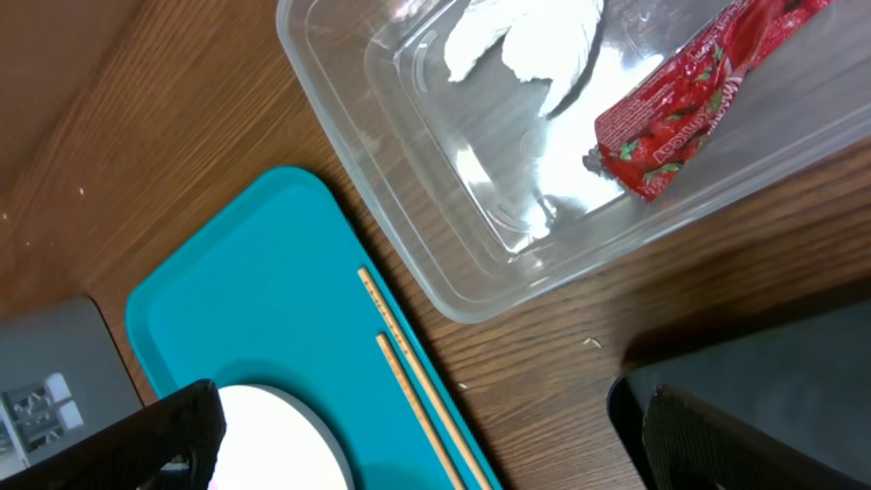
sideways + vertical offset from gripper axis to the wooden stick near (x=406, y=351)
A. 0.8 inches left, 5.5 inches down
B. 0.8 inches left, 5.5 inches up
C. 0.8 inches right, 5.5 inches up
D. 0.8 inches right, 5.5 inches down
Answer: A.
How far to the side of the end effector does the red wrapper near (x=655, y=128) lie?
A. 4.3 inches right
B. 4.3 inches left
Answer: A.
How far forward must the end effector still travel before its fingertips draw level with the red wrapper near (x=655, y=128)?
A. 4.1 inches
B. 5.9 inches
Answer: B.
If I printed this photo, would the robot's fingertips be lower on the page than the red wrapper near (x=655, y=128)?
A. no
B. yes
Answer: B.
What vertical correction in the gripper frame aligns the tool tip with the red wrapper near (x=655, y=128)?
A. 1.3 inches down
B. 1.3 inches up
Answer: B.
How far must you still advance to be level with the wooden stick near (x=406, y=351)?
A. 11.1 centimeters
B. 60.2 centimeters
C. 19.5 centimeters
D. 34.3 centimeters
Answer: C.
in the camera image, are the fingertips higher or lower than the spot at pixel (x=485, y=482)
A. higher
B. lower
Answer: A.
